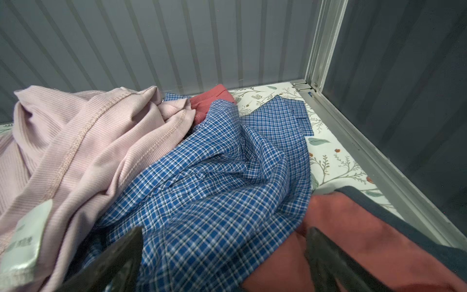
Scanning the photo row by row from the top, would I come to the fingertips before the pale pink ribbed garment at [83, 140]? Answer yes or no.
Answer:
No.
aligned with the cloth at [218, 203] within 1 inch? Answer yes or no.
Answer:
Yes.
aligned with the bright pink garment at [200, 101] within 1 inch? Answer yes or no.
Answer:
No.
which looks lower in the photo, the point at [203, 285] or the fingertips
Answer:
The point at [203, 285].
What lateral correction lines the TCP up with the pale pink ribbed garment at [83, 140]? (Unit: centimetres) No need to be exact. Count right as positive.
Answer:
-12
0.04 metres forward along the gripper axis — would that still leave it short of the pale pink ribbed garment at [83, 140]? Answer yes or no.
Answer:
Yes.
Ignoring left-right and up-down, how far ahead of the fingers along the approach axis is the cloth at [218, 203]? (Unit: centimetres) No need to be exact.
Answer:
3
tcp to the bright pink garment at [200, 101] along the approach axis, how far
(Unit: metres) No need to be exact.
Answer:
0.26
